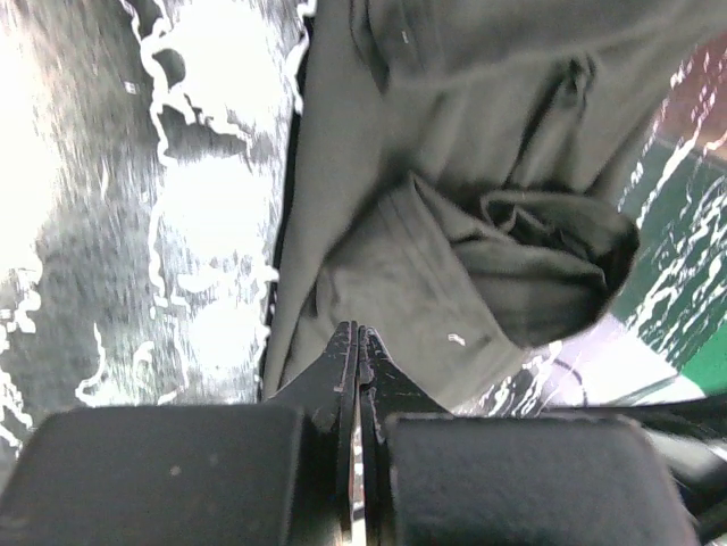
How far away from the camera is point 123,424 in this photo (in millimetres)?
38

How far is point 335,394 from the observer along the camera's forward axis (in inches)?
3.44

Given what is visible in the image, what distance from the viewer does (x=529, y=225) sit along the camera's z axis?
0.770 feet

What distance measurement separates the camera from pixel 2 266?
15.6cm

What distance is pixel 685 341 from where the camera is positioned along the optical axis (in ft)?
1.959

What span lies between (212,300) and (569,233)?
0.634 ft

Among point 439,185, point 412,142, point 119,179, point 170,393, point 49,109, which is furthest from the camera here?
point 170,393

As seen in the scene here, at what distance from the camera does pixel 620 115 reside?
22.0cm

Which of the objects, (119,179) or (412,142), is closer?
(119,179)

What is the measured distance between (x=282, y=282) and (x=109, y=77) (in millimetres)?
109

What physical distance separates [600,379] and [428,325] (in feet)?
1.312

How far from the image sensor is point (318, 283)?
0.213m

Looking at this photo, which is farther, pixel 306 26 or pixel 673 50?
pixel 673 50

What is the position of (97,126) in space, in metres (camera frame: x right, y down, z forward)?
(-0.087, -0.049, 0.142)

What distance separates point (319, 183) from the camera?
0.185 m

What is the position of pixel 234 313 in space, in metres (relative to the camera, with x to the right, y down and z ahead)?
(-0.064, 0.018, 0.216)

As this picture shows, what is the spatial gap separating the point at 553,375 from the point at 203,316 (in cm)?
37.8

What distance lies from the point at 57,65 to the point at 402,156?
0.123 m

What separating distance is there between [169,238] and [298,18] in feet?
0.312

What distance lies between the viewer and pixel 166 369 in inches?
8.62

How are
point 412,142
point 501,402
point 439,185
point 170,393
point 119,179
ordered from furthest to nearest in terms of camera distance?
point 501,402, point 170,393, point 439,185, point 412,142, point 119,179

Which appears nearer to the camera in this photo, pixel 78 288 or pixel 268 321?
pixel 78 288

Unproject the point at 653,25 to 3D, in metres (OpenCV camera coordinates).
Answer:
(0.111, -0.096, 0.168)
